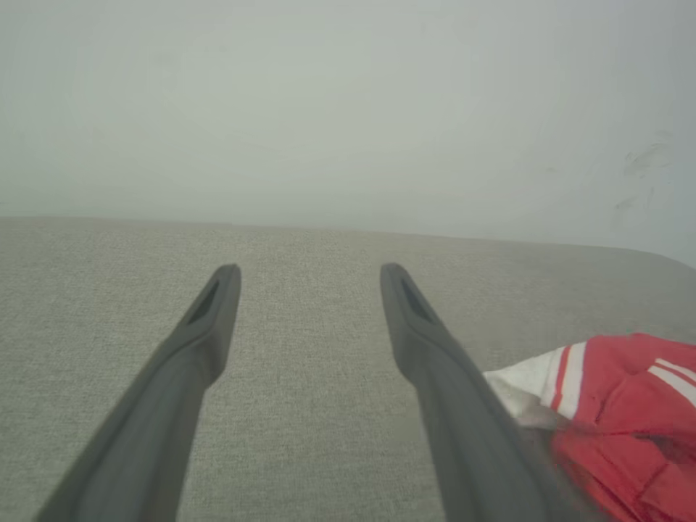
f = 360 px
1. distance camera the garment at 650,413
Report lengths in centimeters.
19.2 cm
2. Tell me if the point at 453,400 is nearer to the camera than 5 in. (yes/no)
Yes
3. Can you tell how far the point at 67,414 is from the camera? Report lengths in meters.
0.188 m
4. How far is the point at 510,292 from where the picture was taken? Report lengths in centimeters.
38.0 cm
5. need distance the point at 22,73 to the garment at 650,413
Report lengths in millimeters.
709 mm
